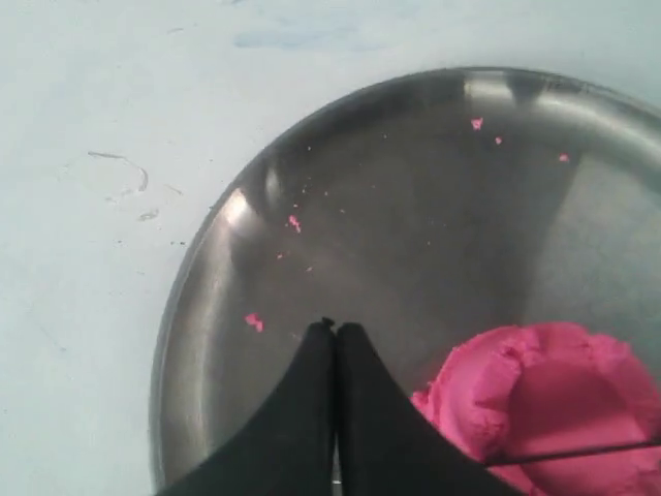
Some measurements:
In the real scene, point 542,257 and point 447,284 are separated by 4.4 cm, point to point.
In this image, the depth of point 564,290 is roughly 21.1 cm.
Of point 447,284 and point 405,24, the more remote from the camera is point 405,24.
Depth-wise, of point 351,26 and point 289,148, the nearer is point 289,148.
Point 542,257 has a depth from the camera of 21.7 cm.
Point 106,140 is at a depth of 23.8 cm.
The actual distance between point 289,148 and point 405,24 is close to 11.2 cm.
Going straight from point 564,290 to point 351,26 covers 17.1 cm.
